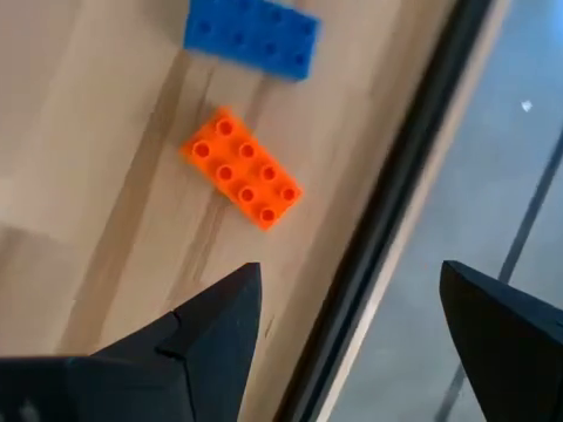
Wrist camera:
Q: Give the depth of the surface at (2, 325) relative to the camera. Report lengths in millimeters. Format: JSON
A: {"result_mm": 205}
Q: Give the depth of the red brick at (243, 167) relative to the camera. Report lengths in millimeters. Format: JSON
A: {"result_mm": 206}
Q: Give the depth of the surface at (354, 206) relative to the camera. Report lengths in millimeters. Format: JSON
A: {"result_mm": 254}
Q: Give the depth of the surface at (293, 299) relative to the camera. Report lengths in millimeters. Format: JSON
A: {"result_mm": 255}
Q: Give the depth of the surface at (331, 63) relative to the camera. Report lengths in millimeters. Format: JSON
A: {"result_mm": 228}
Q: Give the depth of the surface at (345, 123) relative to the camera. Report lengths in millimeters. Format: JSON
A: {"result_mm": 239}
